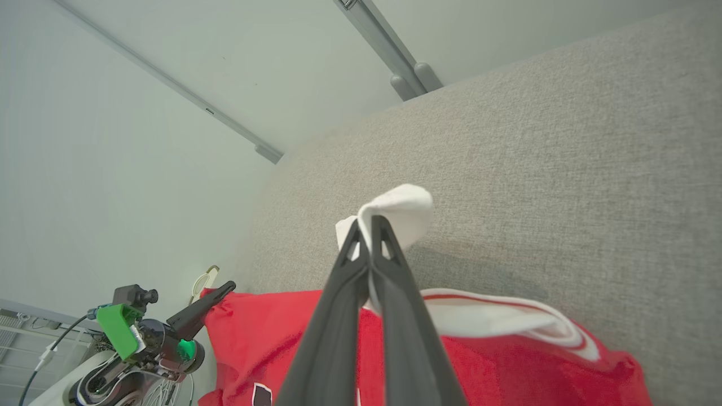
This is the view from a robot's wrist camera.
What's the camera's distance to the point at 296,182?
43 centimetres
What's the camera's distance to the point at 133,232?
105 centimetres
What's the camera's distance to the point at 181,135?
112 centimetres
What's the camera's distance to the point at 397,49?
60 centimetres
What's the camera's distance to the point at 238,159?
128 centimetres
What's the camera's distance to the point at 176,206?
114 centimetres
